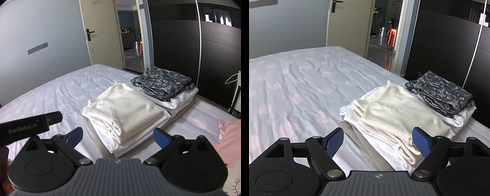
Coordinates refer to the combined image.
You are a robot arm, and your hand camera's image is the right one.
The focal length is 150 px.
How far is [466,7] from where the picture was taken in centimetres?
108.1

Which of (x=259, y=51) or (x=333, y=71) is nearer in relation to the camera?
(x=333, y=71)

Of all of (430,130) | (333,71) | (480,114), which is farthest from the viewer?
(480,114)

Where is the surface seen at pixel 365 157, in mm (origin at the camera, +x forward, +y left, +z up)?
(393, 12, -166)

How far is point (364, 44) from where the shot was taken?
2.408 meters

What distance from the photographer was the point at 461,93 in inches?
20.94

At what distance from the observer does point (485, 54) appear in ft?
3.551

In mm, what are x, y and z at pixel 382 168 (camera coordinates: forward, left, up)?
(334, -29, -173)

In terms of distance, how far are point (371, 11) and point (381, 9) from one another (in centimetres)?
297.2

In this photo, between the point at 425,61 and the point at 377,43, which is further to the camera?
the point at 377,43

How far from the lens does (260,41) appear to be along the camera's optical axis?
144.3cm

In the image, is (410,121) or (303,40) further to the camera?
(303,40)

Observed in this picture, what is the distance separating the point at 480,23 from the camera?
102.2cm

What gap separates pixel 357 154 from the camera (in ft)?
1.312

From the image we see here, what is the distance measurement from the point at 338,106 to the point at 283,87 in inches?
12.50

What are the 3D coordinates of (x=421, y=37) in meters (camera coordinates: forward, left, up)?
(1.625, -0.636, 0.739)

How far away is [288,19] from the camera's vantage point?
1536 millimetres

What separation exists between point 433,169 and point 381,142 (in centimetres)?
31.2

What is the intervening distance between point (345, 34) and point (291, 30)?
801mm

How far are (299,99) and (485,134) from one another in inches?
33.08

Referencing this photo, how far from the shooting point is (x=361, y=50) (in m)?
2.410

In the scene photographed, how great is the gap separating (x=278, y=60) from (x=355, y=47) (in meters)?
1.530

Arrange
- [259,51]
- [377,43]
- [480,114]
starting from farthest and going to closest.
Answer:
[377,43]
[259,51]
[480,114]
